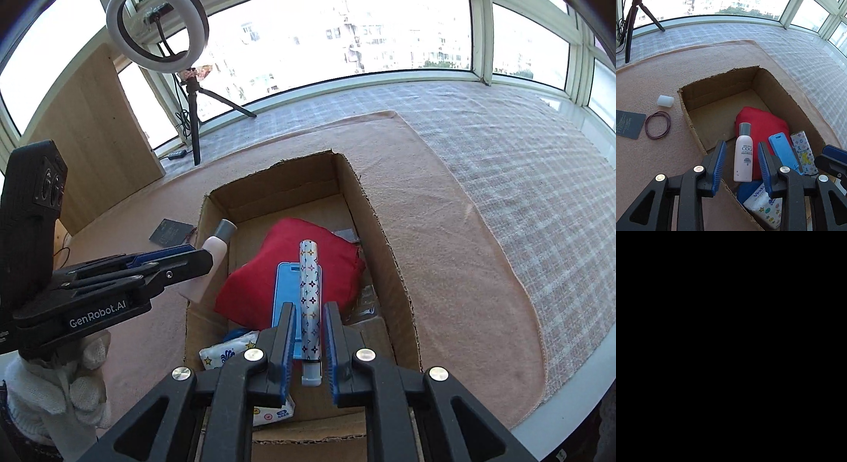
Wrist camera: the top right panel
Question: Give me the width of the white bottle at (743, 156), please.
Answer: 0.017 m

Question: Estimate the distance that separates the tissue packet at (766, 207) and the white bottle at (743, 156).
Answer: 0.082 m

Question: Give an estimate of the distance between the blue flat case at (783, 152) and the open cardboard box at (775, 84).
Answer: 0.128 m

